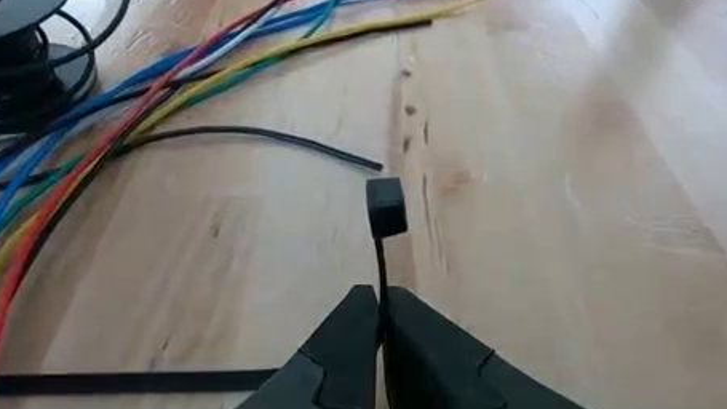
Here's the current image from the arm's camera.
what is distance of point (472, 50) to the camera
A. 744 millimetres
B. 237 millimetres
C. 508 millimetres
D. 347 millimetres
B. 237 millimetres
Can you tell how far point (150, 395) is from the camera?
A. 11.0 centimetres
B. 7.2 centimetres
A. 11.0 centimetres
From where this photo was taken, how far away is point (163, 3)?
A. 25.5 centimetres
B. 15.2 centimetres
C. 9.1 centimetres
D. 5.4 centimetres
A. 25.5 centimetres
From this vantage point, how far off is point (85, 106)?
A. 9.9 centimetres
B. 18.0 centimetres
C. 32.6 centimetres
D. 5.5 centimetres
B. 18.0 centimetres
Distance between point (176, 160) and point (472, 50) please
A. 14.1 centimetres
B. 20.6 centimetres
A. 14.1 centimetres
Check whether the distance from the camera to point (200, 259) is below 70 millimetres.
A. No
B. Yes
A. No
